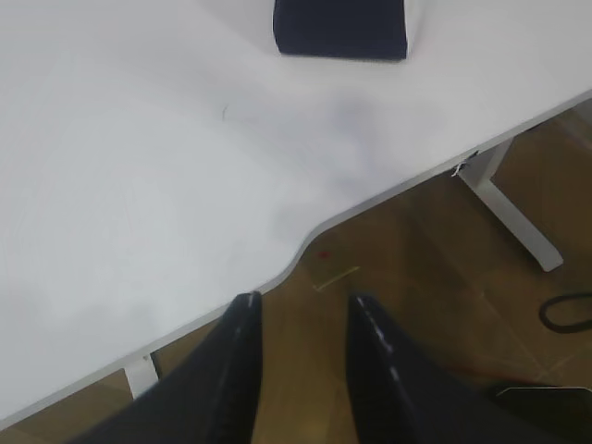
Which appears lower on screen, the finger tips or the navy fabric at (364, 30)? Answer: The finger tips are lower in the frame.
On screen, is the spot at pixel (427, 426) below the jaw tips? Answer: Yes.
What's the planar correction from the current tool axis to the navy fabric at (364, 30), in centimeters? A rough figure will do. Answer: Move 7 centimeters to the right and 7 centimeters up.
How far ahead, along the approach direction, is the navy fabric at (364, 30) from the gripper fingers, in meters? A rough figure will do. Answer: Something like 0.40 meters.
